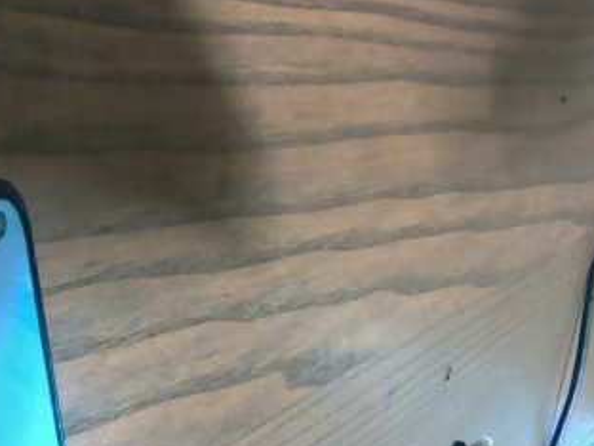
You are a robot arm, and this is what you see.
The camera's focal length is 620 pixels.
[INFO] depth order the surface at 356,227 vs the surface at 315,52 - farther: surface at 356,227
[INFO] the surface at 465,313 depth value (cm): 21.2
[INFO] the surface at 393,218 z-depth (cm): 16.3
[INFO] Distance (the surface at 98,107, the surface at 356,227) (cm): 7.7
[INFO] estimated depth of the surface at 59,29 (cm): 8.5
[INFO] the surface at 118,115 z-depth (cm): 9.5
